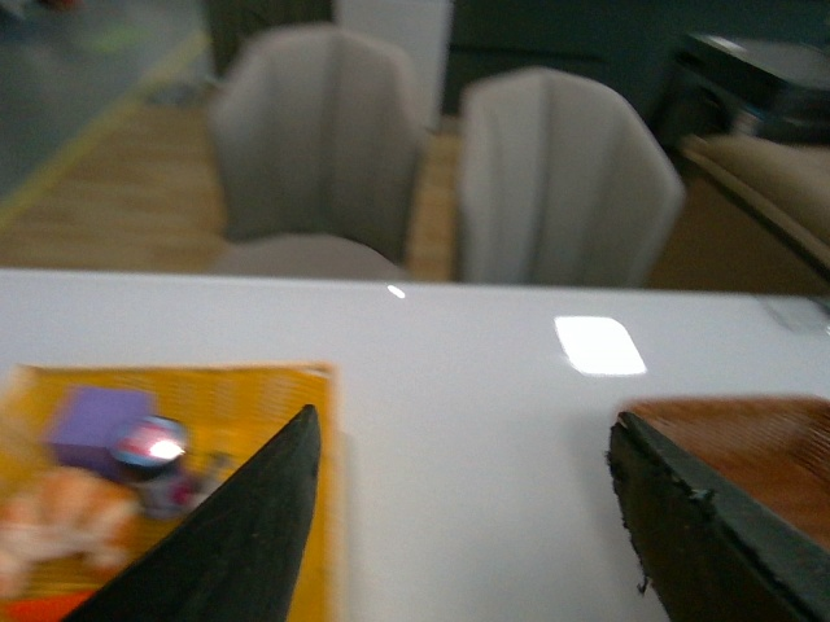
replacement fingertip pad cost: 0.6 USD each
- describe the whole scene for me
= A white table holds a yellow bin with a few items in it on the left and a brown container on the right, with dark gripper fingers reaching in from the bottom of the frame. Two light grey chairs stand behind the table, and there is dark furniture further back. The whole image is quite blurry.
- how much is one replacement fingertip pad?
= 0.6 USD
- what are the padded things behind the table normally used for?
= sitting on
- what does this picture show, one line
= A blurry gripper-camera view of a white table with a yellow bin of assorted items, a brown container and two grey chairs behind it.
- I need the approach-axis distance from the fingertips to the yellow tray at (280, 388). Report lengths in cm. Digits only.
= 28.7
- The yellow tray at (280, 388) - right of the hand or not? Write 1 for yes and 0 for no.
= 0
